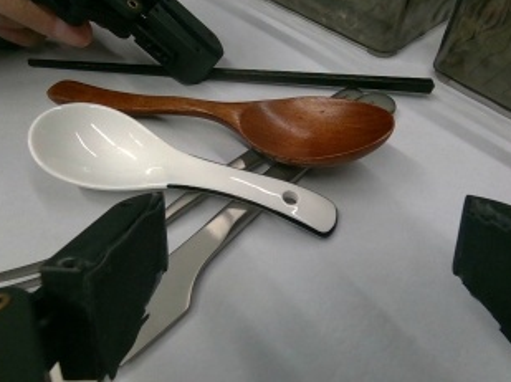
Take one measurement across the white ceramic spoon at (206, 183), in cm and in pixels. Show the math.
Real span: about 13.5 cm
Edge pixels: (30, 125), (333, 226)
Span in pixels = sqrt((333 - 30)^2 + (226 - 125)^2) = 319 px
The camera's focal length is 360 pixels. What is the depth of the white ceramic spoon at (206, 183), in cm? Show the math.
Distance from the camera = focal length * real span / span in pixels = 360 * 13.5 / 319 = 15.2 cm
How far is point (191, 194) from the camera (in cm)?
15.3
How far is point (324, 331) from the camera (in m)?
0.12
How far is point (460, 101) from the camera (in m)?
0.19
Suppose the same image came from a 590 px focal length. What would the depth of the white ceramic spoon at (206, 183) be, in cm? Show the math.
Distance from the camera = focal length * real span / span in pixels = 590 * 13.5 / 319 = 25.0 cm
